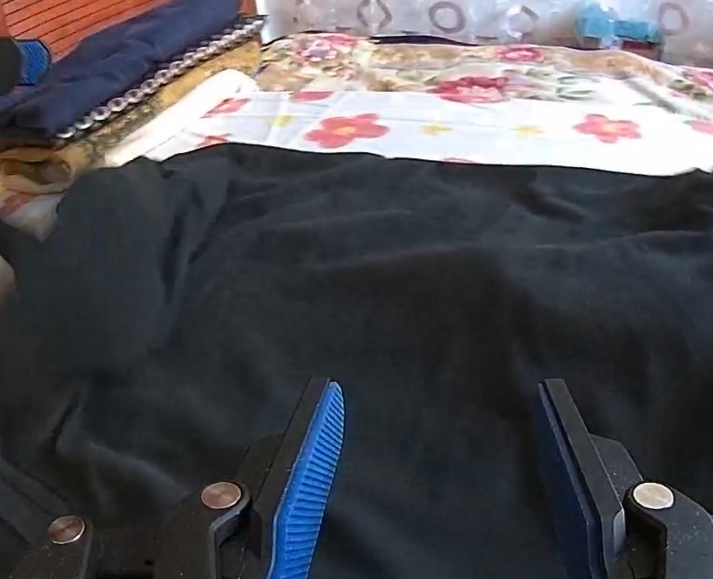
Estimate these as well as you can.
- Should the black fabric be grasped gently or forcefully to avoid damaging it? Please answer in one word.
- Gently
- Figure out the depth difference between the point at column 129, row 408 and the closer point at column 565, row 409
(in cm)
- Roughly 10 cm.
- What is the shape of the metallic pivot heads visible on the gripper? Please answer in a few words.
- Round, flat discs
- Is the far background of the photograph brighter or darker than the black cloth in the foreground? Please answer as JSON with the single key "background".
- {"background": "brighter"}
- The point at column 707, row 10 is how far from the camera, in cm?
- Roughly 153 cm.
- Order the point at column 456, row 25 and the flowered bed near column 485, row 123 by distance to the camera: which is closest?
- The flowered bed near column 485, row 123.
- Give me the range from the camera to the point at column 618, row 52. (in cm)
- Roughly 126 cm.
